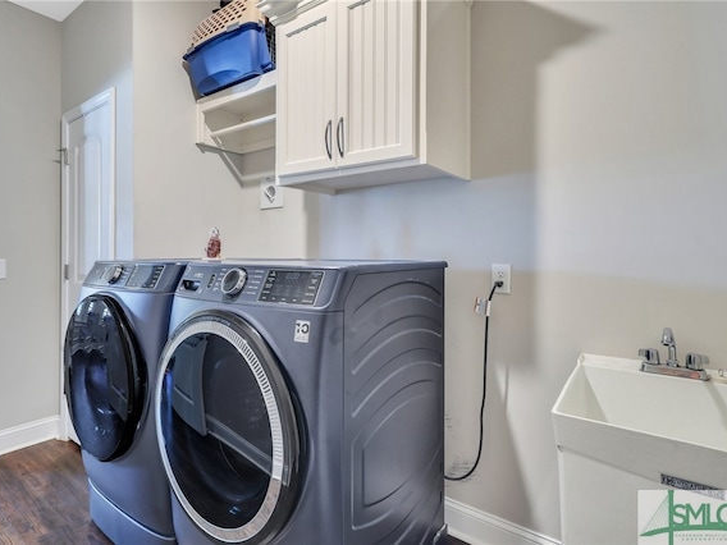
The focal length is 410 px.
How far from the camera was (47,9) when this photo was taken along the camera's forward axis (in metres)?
2.42

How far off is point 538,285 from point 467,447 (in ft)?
2.32

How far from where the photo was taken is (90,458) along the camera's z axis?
1620mm

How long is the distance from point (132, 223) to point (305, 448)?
1.63 m

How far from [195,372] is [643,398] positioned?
1.33 meters

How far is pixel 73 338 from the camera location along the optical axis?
1.63m

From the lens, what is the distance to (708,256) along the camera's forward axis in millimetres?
1193

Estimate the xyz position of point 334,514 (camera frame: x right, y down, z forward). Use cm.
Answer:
(-7, 60, 100)

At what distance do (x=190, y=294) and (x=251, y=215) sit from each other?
1207 millimetres

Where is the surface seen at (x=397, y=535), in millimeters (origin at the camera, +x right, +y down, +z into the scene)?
(105, 816, 1263)

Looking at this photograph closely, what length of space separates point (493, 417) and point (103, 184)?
2334 mm

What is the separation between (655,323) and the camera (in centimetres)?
127

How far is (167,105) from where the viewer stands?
85.3 inches

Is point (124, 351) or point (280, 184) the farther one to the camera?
point (280, 184)

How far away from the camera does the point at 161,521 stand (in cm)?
136

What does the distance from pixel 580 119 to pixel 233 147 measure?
1832 mm

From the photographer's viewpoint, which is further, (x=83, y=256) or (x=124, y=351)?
(x=83, y=256)

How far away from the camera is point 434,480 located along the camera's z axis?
1.53m

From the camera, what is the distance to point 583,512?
0.96 meters

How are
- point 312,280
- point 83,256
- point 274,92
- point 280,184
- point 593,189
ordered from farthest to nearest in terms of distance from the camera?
point 83,256
point 274,92
point 280,184
point 593,189
point 312,280

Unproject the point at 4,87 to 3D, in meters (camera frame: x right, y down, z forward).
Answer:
(-2.08, -1.07, 2.33)

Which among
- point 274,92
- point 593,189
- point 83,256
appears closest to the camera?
point 593,189
